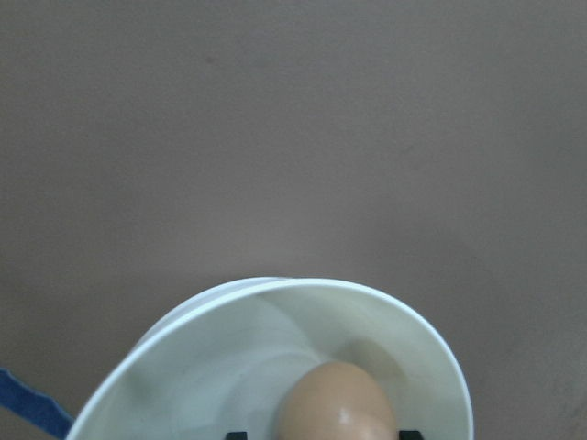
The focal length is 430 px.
Camera-to-egg at (x=337, y=403) range, in cm?
14.7 cm.
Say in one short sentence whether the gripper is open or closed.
The gripper is open.
how far apart the spot at pixel (x=296, y=82) and the egg at (x=337, y=403)
In cm, please.
11.4 cm.
Which object lies further away from the lens, the spot at pixel (x=66, y=389) or the spot at pixel (x=393, y=359)?
The spot at pixel (x=393, y=359).
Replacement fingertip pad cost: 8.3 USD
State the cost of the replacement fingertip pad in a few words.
8.3 USD
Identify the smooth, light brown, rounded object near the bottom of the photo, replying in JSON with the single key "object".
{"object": "egg"}
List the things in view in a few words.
egg, white bowl, blue strip, grey surface, gripper tips
how far away is the spot at pixel (x=331, y=31) from the spot at pixel (x=315, y=34)
In cm, please.
0.6 cm.
